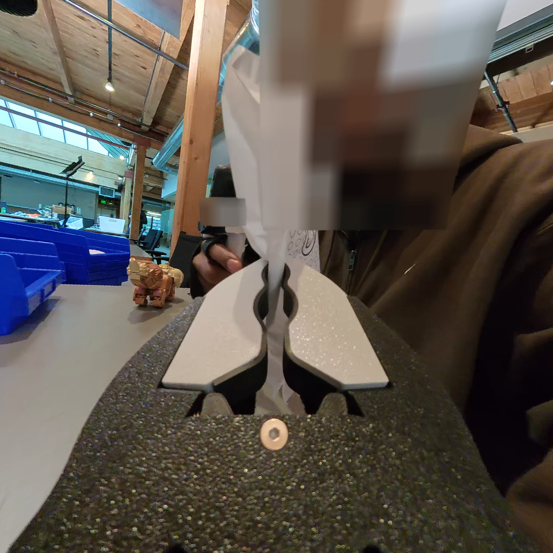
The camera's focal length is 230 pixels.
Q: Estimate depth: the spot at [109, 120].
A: roughly 4.88 m
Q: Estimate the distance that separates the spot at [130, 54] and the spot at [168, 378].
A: roughly 5.13 m
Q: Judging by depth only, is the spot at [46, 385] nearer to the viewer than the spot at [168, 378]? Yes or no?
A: no
